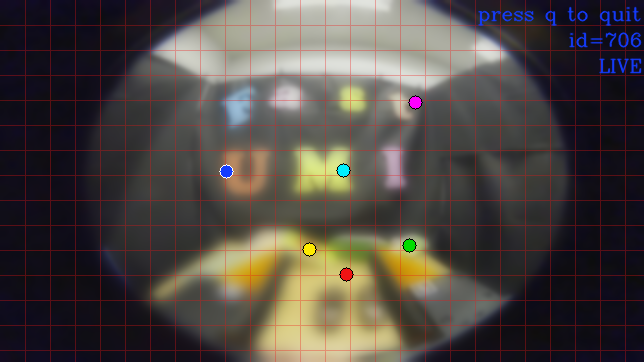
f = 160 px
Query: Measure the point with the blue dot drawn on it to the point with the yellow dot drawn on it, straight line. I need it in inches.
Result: 29.8
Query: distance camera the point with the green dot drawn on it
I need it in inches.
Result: 27.2
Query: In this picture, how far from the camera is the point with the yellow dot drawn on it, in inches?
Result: 27.8
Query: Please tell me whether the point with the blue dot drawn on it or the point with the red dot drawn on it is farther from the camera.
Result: point with the blue dot drawn on it
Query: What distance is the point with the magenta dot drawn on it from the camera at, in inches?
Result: 40.7
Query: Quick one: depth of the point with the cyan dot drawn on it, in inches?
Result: 39.6
